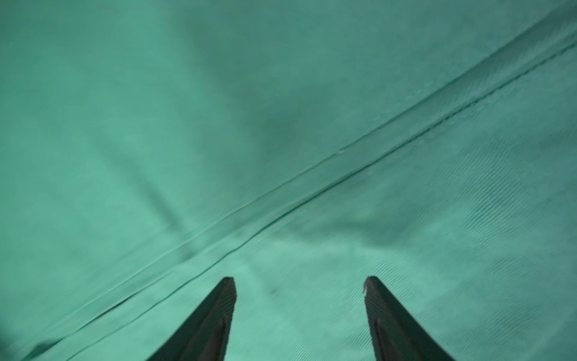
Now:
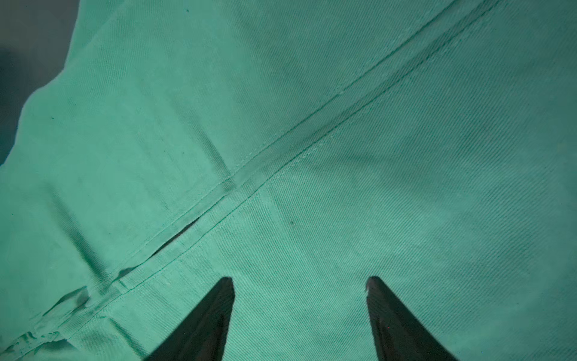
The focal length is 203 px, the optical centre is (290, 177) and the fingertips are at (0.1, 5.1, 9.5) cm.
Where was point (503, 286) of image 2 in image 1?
[499, 354]
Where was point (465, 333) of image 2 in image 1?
out of view
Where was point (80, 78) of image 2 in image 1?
out of view
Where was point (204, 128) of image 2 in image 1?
[152, 179]
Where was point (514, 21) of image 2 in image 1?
[547, 89]
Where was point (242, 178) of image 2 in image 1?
[207, 242]
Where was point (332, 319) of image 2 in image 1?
out of view
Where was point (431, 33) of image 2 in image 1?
[457, 92]
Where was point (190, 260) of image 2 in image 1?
[140, 331]
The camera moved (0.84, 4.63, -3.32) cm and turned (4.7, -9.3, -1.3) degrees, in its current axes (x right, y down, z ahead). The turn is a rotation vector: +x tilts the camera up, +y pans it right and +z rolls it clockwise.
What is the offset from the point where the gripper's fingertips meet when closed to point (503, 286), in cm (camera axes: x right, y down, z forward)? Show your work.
Match in image 1: (499, 354)
Lens distortion: small
Without the rotation = (499, 354) rotated by (-4.7, 9.3, 1.3) degrees = (603, 440)
Disparity in y = 440 − 286 = 154 px
Pixels from centre = 440 − 177 = 263 px
Depth = (focal length × move down − pixels from centre × move ahead) ÷ disparity = (203 × 4.63 − 263 × (-3.32)) ÷ 154 = (939.89 − (-873.16)) ÷ 154 = 1813.05 ÷ 154 = 11.8 cm
Right of the camera ≈ 12.4 cm
Down from the camera ≈ 5.9 cm
Offset = (right, down, depth) − fingertips = (12.4, 5.9, 11.8) − (0.1, 5.1, 9.5) = (12.3, 0.8, 2.3) cm
Between the fingers? no
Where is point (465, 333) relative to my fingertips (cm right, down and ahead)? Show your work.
Match in image 1: out of view, so can't triangulate
Estimated depth ≈ 14.0 cm
Right of the camera ≈ 12.1 cm
Down from the camera ≈ 10.1 cm
Offset = (right, down, depth) − fingertips = (12.1, 10.1, 14.0) − (0.1, 5.1, 9.5) = (12.0, 5.0, 4.5) cm
Between the fingers? no
